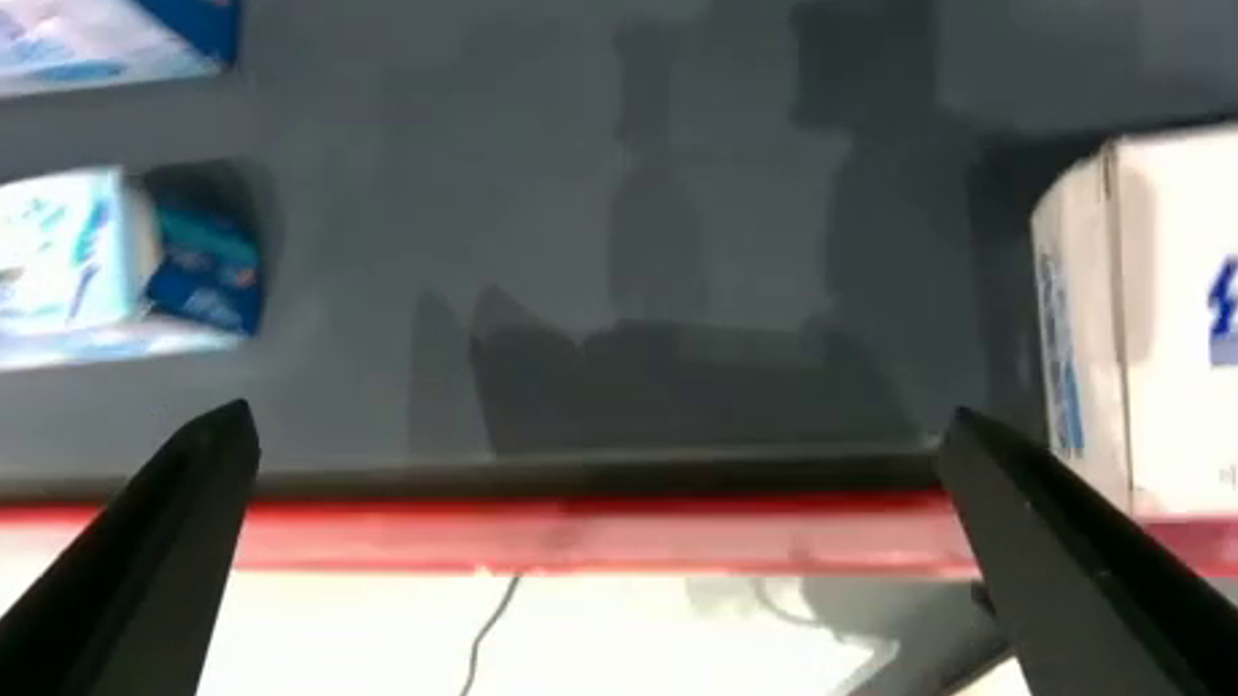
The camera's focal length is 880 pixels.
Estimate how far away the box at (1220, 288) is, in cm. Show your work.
Actual span ≈ 5.6 cm
Edges: (1216, 129), (1226, 514)
Apparent span = √((1226 − 1216)² + (514 − 129)²) = 385 px
Distance = focal length × actual span ÷ apparent span = 880 × 5.6 ÷ 385 = 12.8 cm
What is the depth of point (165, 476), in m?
0.111
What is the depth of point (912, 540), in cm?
17.7
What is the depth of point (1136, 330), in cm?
12.6
